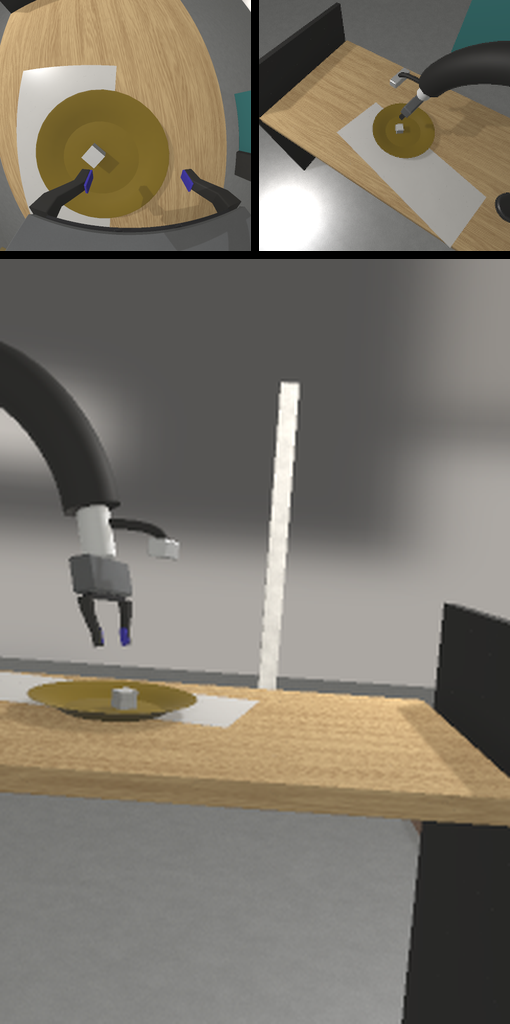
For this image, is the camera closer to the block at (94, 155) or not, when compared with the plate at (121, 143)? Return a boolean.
true
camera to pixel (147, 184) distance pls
208 mm
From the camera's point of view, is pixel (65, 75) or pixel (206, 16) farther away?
pixel (206, 16)
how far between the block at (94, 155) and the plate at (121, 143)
51 mm
